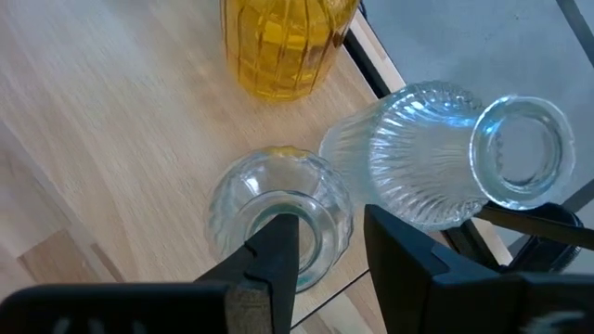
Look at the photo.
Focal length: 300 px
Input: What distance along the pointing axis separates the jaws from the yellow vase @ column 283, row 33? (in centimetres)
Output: 2.5 centimetres
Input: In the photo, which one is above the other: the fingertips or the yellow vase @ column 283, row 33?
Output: the yellow vase @ column 283, row 33
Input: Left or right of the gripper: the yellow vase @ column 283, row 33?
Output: left
